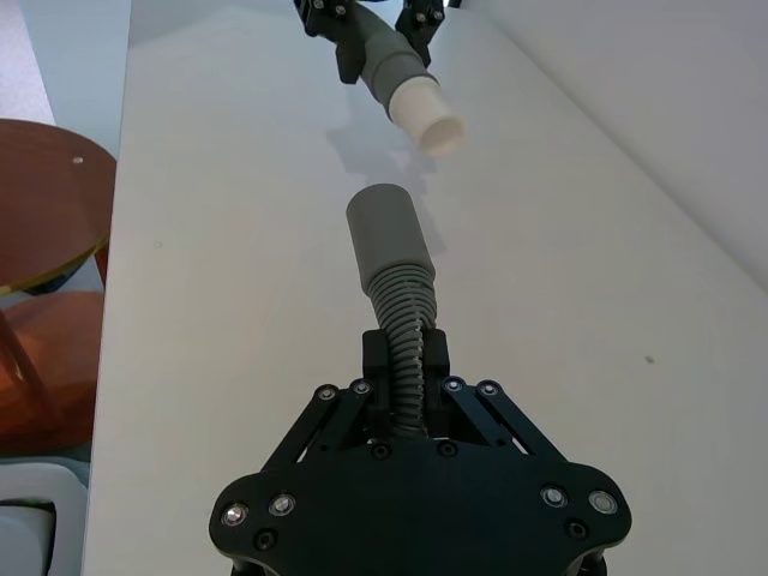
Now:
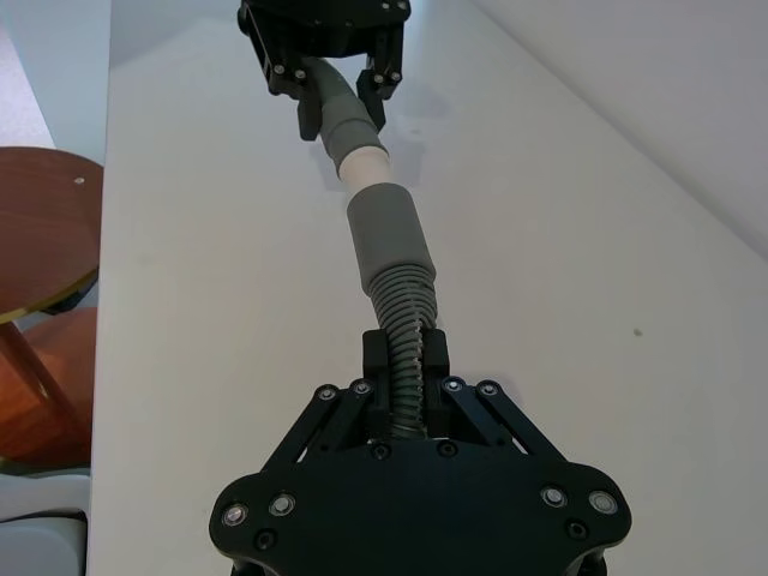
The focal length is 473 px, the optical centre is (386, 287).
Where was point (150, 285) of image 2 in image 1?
[160, 274]
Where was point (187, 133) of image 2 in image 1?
[204, 122]
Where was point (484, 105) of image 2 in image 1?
[501, 121]
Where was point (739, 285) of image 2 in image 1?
[747, 321]
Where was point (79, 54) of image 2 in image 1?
[88, 32]
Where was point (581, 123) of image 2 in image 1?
[596, 147]
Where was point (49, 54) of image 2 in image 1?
[57, 29]
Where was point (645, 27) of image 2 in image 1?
[666, 59]
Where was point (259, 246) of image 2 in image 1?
[274, 244]
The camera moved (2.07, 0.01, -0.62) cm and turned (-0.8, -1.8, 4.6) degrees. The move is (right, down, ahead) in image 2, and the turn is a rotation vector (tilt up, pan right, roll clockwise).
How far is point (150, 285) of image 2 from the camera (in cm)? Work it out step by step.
In image 1: (160, 274)
Lens distortion: small
Without the rotation = (160, 274) rotated by (0.8, 1.8, -4.6) degrees = (177, 285)
Disparity in x = 177 - 150 = 27 px
Pixels from centre = 177 - 386 = -209 px
Depth = (focal length × move right - pixels from centre × move ahead) / disparity = (473 × 2.07 - (-209) × (-0.62)) / 27 = (979.11 - 129.58) / 27 = 849.53 / 27 = 31.5 cm
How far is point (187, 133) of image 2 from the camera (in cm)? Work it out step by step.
In image 1: (204, 122)
Lens distortion: small
Without the rotation = (204, 122) rotated by (0.8, 1.8, -4.6) degrees = (207, 131)
Disparity in x = 207 - 187 = 20 px
Pixels from centre = 207 - 386 = -179 px
Depth = (focal length × move right - pixels from centre × move ahead) / disparity = (473 × 2.07 - (-179) × (-0.62)) / 20 = (979.11 - 110.98) / 20 = 868.13 / 20 = 43.4 cm
